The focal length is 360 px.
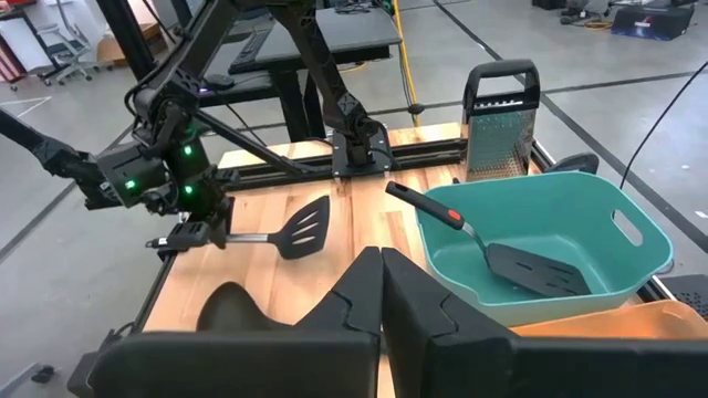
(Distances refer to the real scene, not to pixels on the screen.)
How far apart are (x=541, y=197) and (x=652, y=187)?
6.179 ft

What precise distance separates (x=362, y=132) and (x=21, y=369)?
6.081ft

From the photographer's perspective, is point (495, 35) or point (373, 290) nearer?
point (373, 290)

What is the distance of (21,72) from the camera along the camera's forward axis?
202.91 inches

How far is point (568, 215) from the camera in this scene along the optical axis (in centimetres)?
54.4

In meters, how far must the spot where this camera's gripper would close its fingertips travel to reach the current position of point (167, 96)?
0.464

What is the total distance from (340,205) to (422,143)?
26.1cm

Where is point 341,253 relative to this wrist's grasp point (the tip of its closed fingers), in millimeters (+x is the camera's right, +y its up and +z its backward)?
(-28, -72, -512)

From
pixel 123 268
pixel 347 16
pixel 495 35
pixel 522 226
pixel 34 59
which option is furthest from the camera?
pixel 34 59

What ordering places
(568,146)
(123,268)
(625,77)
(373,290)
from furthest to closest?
1. (625,77)
2. (568,146)
3. (123,268)
4. (373,290)

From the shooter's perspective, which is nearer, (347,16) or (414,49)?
(347,16)

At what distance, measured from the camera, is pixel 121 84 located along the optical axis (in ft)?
15.200

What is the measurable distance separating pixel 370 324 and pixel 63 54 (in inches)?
270.61

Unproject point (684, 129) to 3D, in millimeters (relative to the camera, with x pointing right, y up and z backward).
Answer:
(2100, 453, -2237)

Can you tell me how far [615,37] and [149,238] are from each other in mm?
4609

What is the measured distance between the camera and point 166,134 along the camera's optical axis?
47.5cm

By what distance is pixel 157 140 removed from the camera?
47.5cm

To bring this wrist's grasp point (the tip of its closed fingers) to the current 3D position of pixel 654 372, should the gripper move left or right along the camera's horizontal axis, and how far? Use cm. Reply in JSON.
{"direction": "right", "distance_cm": 1.8}

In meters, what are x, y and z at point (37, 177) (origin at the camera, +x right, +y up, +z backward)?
(-2.577, 0.199, -2.911)

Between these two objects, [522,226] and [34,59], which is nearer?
[522,226]

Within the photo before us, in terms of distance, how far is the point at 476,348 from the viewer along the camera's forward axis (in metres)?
0.044

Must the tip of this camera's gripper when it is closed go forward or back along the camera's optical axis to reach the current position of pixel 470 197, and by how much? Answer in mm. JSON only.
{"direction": "forward", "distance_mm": 430}

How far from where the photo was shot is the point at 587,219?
523 millimetres

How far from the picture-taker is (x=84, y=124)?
3712mm

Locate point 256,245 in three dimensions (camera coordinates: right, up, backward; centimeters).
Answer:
(-17.6, -8.2, -66.5)

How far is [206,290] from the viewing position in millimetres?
597

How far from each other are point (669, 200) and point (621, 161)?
0.380 m
